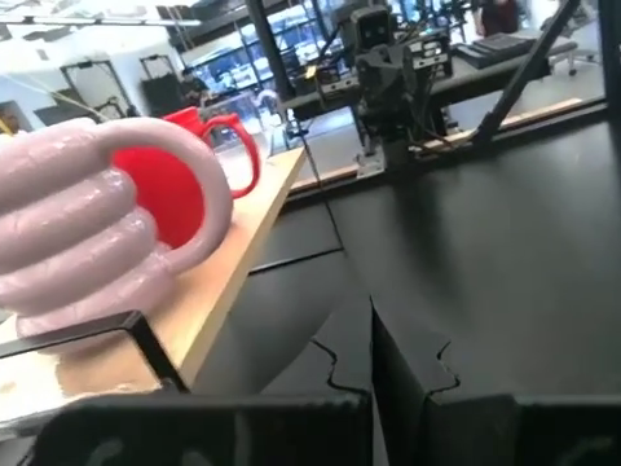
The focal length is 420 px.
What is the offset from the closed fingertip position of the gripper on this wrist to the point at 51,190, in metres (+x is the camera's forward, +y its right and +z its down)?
(0.091, -0.136, -0.040)

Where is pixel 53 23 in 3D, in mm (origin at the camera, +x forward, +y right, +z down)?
(4243, -2530, -2063)

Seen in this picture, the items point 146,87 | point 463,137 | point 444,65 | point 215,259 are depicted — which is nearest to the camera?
point 215,259

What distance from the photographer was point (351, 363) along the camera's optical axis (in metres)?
0.066

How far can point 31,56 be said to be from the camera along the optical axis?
4.313 meters

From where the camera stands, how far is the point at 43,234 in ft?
0.649

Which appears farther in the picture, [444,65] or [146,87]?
[146,87]

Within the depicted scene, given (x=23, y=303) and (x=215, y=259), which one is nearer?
(x=23, y=303)

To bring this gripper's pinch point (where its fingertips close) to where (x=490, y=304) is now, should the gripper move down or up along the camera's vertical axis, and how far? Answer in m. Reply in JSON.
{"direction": "down", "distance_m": 0.044}

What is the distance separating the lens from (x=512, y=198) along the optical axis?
20.60 inches

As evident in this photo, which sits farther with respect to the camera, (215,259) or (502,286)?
(502,286)

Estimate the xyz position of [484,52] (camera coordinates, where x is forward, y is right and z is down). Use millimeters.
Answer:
(1087, 462, -479)

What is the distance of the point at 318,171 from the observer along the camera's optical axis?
89.1 cm

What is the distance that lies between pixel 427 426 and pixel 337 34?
2.161 feet

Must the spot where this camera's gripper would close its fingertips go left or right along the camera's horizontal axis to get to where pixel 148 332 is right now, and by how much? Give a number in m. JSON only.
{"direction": "left", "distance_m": 0.077}

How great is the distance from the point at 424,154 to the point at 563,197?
30.3 cm

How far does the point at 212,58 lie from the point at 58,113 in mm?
1731

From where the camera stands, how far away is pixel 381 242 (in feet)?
1.808

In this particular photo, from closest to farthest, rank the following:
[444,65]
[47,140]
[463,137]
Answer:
1. [47,140]
2. [444,65]
3. [463,137]

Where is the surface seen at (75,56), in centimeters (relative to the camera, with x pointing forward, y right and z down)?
(436.3, -238.4, -179.8)

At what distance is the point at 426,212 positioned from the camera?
582mm

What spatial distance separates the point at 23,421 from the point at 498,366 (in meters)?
0.289

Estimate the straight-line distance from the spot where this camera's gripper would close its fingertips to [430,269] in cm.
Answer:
36.1

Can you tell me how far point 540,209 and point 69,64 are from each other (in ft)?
16.561

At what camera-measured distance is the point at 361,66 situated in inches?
21.42

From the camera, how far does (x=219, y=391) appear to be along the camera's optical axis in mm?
401

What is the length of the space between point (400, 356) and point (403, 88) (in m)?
0.511
